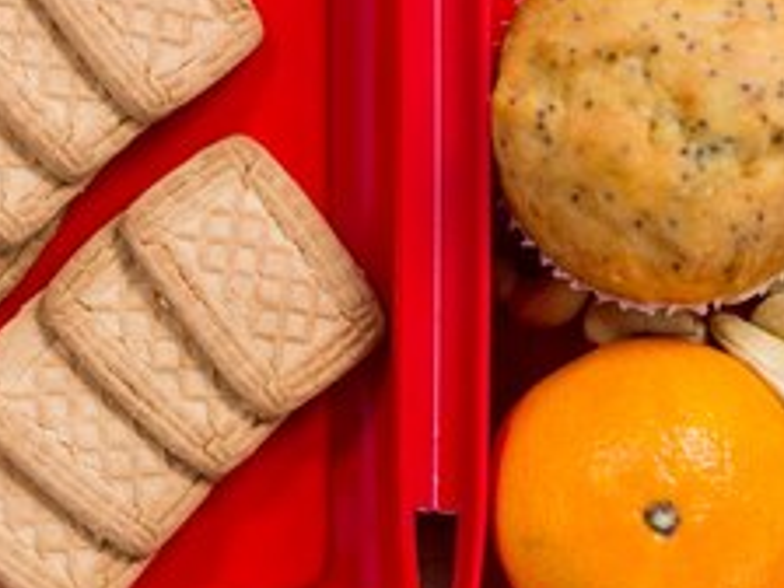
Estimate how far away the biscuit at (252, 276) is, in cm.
63.9
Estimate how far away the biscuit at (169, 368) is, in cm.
64.1
